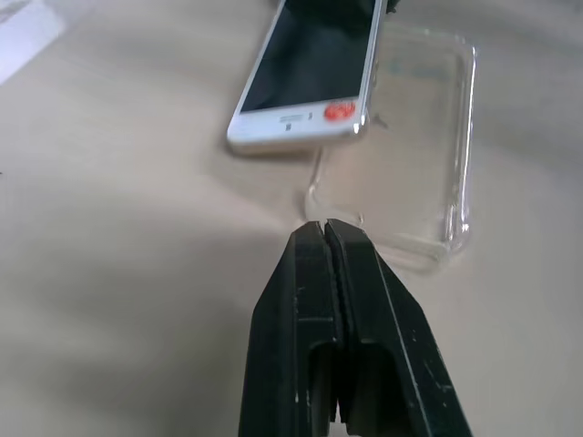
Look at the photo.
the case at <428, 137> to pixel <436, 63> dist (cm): 5.2
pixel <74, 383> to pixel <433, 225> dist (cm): 12.1
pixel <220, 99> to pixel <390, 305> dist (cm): 12.5
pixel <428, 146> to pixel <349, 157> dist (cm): 3.4
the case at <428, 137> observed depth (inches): 5.8
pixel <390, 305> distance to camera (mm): 63
